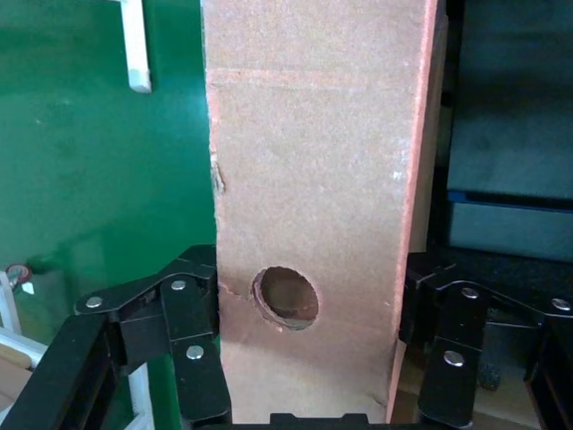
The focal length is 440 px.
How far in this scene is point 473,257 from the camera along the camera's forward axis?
0.368 m

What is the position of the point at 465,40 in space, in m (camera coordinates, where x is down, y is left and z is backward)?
(-0.135, -0.138, -0.345)

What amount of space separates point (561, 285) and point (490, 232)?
0.064 metres

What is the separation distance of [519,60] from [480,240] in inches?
5.64

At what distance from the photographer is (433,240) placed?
15.32 inches

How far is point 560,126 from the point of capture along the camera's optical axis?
33.9 centimetres

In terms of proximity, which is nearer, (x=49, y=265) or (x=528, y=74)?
(x=528, y=74)

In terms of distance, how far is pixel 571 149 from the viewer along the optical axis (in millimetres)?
341

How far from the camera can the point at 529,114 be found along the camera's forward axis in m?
0.346

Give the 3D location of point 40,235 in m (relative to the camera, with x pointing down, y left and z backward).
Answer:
(0.082, 0.960, -1.624)

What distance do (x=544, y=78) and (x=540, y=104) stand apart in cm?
1.9

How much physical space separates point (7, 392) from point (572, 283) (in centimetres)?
123.2

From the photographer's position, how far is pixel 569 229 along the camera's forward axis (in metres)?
0.345

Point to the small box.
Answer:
(314, 175)

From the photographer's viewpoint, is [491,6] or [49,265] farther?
[49,265]

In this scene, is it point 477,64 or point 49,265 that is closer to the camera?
point 477,64

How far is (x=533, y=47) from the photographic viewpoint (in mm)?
331

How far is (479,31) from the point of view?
340 mm
